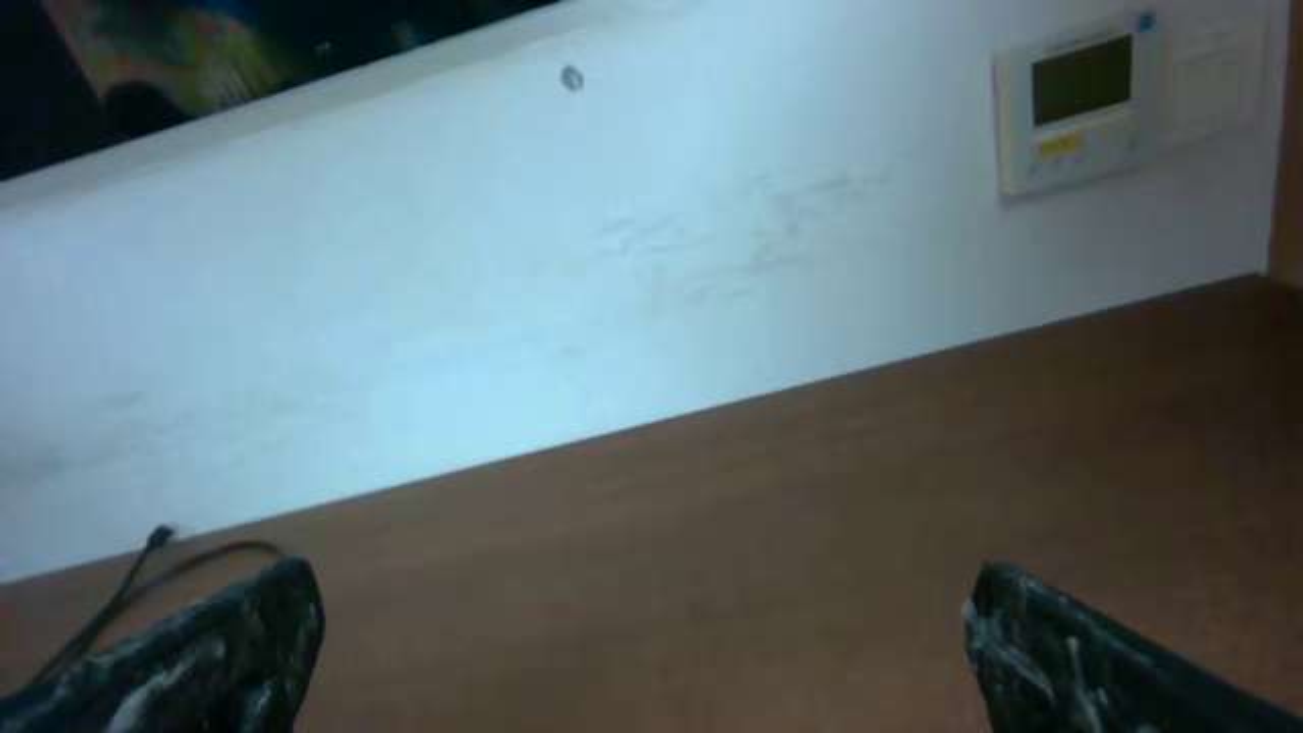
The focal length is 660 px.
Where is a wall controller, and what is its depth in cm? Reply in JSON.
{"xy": [1114, 92], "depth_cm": 55.2}
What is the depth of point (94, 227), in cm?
58.9
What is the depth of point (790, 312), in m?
0.64
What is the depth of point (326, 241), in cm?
59.9
